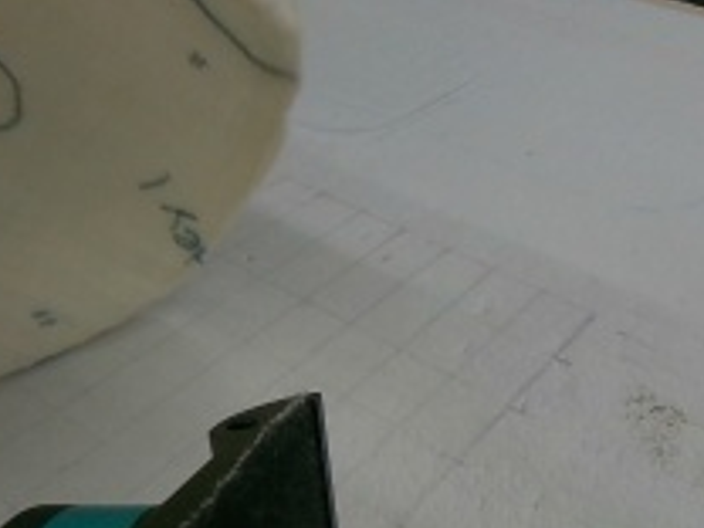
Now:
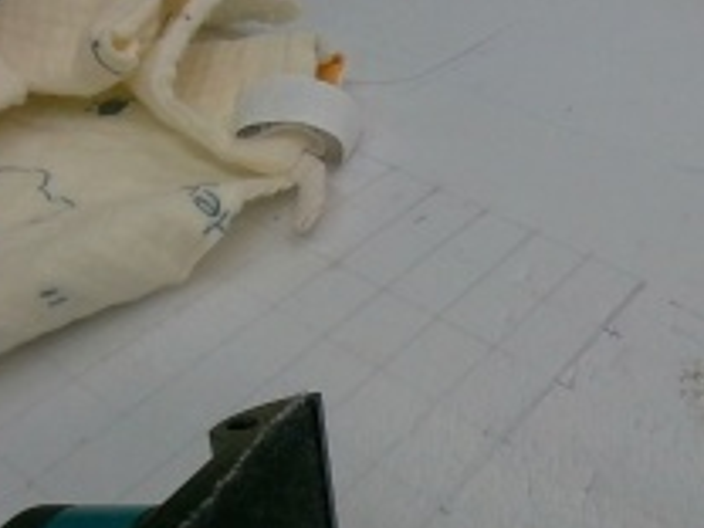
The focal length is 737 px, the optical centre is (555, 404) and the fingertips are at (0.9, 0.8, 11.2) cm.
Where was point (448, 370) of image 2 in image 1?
[408, 398]
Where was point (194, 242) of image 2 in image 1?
[176, 271]
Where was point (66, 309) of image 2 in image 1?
[57, 331]
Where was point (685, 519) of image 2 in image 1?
out of view
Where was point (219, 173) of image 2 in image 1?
[200, 208]
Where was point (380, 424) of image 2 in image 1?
[344, 449]
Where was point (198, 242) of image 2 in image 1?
[179, 271]
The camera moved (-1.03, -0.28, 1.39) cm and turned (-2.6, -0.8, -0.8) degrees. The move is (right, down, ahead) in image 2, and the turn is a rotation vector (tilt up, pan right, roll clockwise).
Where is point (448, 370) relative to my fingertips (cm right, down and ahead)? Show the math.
In image 1: (408, 398)
Lens distortion: small
Without the rotation = (408, 398) rotated by (2.6, 0.8, 0.8) degrees = (419, 363)
Parallax in x = 419 - 448 = -29 px
Pixels from centre = 419 - 555 = -136 px
Depth = (focal length × move right - pixels from centre × move ahead) / parallax = (737 × (-1.03) - (-136) × 1.39) / (-29) = (-759.11 - (-189.04)) / (-29) = -570.07 / (-29) = 19.7 cm
Right of the camera = (x - centre x) × depth / focal length = (448 - 555) × 19.7 / 737 = -2.9 cm
Down from the camera = (y - centre y) × depth / focal length = (370 - 404) × 19.7 / 737 = -0.9 cm
Offset = (right, down, depth) - fingertips = (-2.9, -0.9, 19.7) - (0.9, 0.8, 11.2) = (-3.8, -1.7, 8.5) cm
Between the fingers? no
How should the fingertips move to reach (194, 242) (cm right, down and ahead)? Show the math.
In image 1: (176, 271)
Lens distortion: small, but the point shifts too little to triangulate reliably
Estimated depth ≈ 20.4 cm
Right of the camera = (x - centre x) × depth / focal length = (194 - 555) × 20.4 / 737 = -10.0 cm
Down from the camera = (y - centre y) × depth / focal length = (242 - 404) × 20.4 / 737 = -4.5 cm
Offset = (right, down, depth) - fingertips = (-10.0, -4.5, 20.4) - (0.9, 0.8, 11.2) = (-10.9, -5.3, 9.2) cm
Between the fingers? no
